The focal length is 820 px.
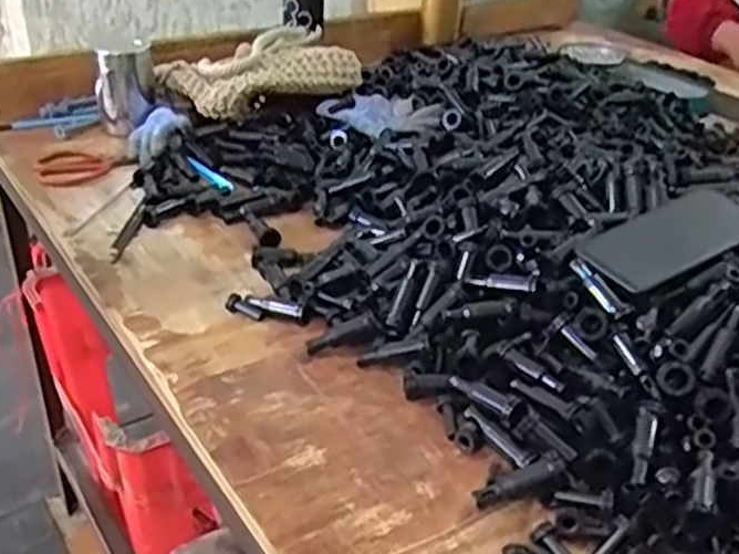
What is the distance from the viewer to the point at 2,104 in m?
1.097

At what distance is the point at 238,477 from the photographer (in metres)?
0.590

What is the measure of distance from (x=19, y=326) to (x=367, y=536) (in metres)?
1.129

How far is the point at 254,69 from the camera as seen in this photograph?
104.2 centimetres

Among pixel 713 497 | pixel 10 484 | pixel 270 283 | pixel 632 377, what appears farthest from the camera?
pixel 10 484

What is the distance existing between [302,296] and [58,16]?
2.082m

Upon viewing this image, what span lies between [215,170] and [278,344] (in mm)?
346

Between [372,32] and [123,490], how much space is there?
81.4 centimetres

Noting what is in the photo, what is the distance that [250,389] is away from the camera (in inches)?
26.33

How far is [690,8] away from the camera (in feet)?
5.324

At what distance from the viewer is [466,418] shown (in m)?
0.634

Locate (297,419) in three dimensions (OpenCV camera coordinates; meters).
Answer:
(-0.057, 0.113, 0.641)

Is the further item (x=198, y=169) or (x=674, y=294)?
(x=198, y=169)

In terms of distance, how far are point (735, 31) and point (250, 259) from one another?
112.0 cm

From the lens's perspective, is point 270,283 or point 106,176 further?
point 106,176

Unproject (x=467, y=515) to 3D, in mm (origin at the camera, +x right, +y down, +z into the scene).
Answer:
(68, 166, 572)

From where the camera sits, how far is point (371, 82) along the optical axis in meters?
1.129

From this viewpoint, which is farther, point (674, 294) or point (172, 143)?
point (172, 143)

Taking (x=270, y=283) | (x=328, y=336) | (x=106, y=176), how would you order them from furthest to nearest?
(x=106, y=176), (x=270, y=283), (x=328, y=336)

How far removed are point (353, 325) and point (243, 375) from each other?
0.345 feet

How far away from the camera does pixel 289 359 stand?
70.8 centimetres

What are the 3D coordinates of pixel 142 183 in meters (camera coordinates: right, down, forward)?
(-0.268, -0.111, 0.951)

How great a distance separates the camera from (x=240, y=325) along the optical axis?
74.6 cm
